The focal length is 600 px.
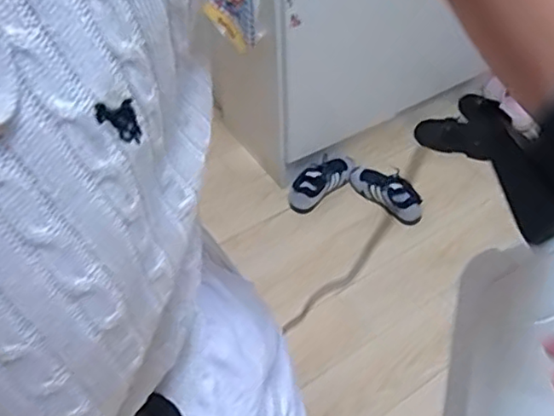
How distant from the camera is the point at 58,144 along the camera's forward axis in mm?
167

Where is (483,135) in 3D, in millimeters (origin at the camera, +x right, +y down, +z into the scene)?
(591, -208, 1668)

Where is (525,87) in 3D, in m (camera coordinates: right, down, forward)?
(0.124, -0.060, 0.288)

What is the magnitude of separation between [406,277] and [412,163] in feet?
1.224

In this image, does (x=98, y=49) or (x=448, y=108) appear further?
(x=448, y=108)

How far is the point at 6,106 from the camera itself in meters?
0.158

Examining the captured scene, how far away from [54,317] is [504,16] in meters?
0.233

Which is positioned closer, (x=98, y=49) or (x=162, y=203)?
(x=98, y=49)

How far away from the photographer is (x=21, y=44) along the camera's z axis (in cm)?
15.5

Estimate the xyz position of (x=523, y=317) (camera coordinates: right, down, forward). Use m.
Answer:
(0.179, 0.079, 0.426)

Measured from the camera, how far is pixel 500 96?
1676mm

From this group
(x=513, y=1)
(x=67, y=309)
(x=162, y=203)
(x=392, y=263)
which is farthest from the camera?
(x=392, y=263)

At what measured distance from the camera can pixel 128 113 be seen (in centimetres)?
18.0

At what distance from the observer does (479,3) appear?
0.285 m

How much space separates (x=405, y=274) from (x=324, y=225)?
9.63 inches

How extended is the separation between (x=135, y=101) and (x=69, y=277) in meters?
0.055

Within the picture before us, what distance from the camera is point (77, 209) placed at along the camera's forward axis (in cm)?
17.6

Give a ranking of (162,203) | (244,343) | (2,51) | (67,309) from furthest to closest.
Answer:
(244,343) → (162,203) → (67,309) → (2,51)

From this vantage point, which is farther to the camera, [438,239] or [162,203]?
[438,239]

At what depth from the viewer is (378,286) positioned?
4.658 ft

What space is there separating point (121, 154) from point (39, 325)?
54 millimetres

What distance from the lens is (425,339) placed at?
1287 millimetres
